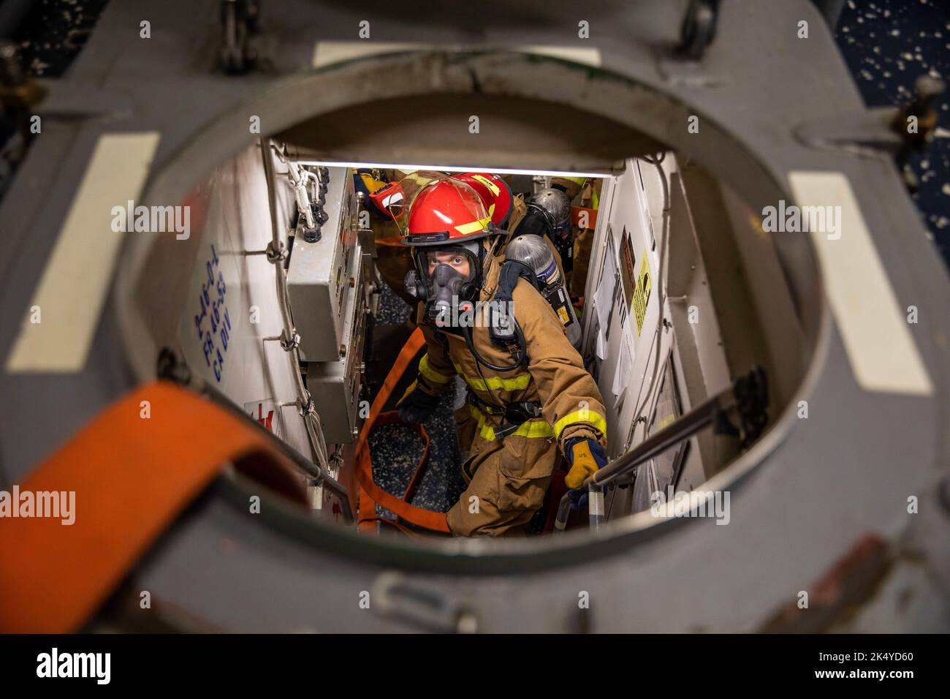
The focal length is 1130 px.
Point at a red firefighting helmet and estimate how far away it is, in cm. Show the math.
Location: (446, 215)
Opposite edges: (407, 223), (487, 208)
Size in pixels = √((487 - 407)² + (223 - 208)²) = 81 px
Real size ≈ 24.8 cm
Distance = focal length × real size / size in pixels = 1130 × 24.8 / 81 = 346.0 cm
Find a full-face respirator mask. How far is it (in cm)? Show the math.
Location: (446, 280)
Opposite edges: (430, 319), (462, 243)
Size in pixels = √((462 - 430)² + (319 - 243)²) = 82 px
Real size ≈ 25.6 cm
Distance = focal length × real size / size in pixels = 1130 × 25.6 / 82 = 352.8 cm
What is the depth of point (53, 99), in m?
2.114
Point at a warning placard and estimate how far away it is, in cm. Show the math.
Location: (642, 292)
Opposite edges: (637, 337), (645, 251)
Size in pixels = √((645 - 637)² + (337 - 251)²) = 86 px
Real size ≈ 24.0 cm
Distance = focal length × real size / size in pixels = 1130 × 24.0 / 86 = 315.3 cm
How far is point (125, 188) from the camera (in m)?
2.062
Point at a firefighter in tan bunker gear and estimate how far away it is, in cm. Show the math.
Location: (495, 375)
Opposite edges: (438, 180), (538, 509)
Size in pixels = √((538 - 438)² + (509 - 180)²) = 344 px
Real size ≈ 106.1 cm
Distance = focal length × real size / size in pixels = 1130 × 106.1 / 344 = 348.5 cm
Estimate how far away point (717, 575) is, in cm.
189.2
